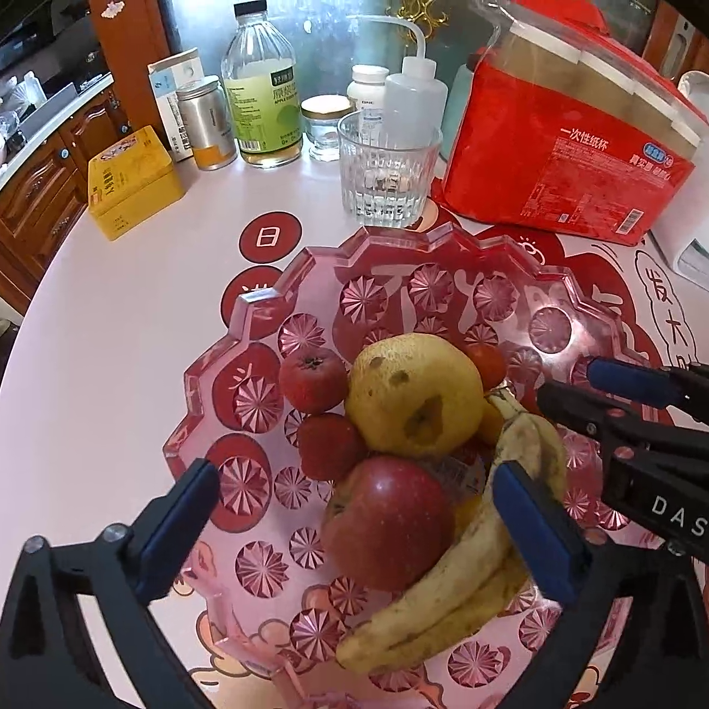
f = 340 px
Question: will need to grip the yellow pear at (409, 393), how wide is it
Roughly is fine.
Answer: 7 cm

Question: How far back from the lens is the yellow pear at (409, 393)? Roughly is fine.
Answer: 15 cm

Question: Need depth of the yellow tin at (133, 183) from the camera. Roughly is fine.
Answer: 25 cm

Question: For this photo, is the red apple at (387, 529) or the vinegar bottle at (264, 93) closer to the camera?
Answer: the red apple

